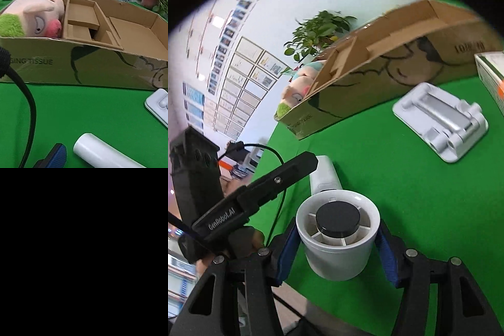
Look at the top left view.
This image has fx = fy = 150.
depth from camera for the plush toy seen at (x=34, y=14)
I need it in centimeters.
I'd estimate 17.6 centimeters.

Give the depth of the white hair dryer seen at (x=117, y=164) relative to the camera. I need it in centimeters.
Estimated at 11.1 centimeters.

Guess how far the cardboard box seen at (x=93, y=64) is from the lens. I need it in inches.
The cardboard box seen at (x=93, y=64) sits about 7.7 inches away.

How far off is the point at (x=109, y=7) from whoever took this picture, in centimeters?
It's about 45.9 centimeters away.

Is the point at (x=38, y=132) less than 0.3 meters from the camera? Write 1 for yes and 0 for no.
1

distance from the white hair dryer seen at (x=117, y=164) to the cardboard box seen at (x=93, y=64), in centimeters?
I get 12.8 centimeters.

